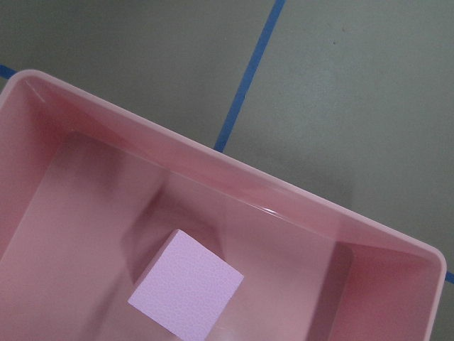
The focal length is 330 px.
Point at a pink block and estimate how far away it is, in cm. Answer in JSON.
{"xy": [186, 285], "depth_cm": 23.8}
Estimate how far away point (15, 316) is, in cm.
27.0
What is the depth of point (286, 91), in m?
0.35
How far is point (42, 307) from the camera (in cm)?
27.4
